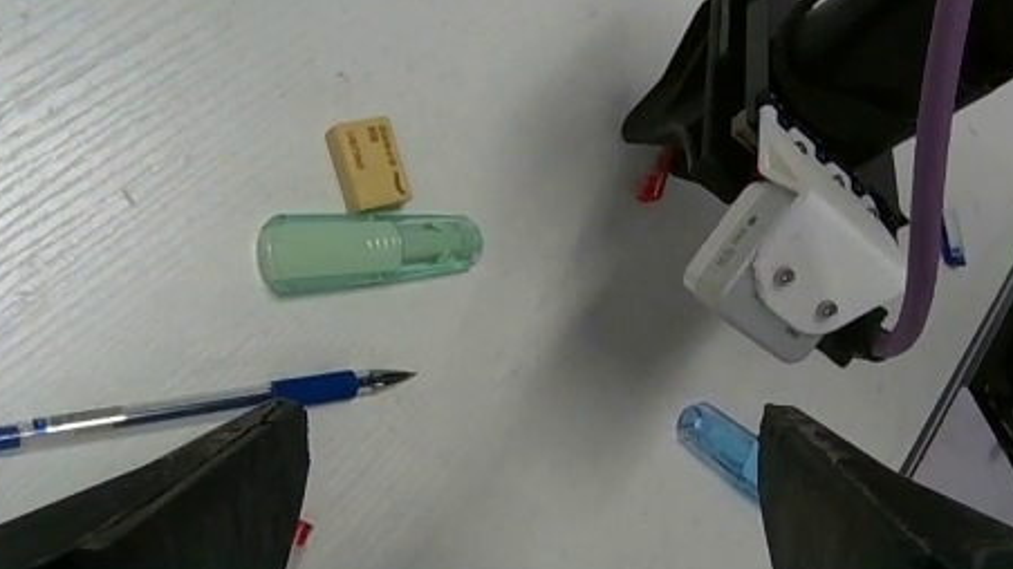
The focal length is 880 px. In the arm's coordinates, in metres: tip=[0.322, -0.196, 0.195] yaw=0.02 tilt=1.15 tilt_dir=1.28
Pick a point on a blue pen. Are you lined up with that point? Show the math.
Blue pen: pixel (319, 388)
Going straight down, the gripper lands at: (247, 447)
Gap right in the image ≈ 0.021 m
Gap up in the image ≈ 0.021 m
Image right, in the arm's axes = (cos(yaw), sin(yaw)) = (cos(0.02), sin(0.02)) = (1.000, 0.020)
Image up, in the arm's axes = (-sin(yaw), cos(yaw)) = (-0.020, 1.000)
Move = gap right × image right + gap up × image up = 0.021 × (1.000, 0.020) + 0.021 × (-0.020, 1.000) = (0.021, 0.021) m
Goal = tip + move = (0.322, -0.196) + (0.021, 0.021) = (0.343, -0.175) m
Length of the move = √(0.021² + 0.021²) = 0.030 m
Lined up (within 0.02 m)? 0.030 ≥ 0.02, so no
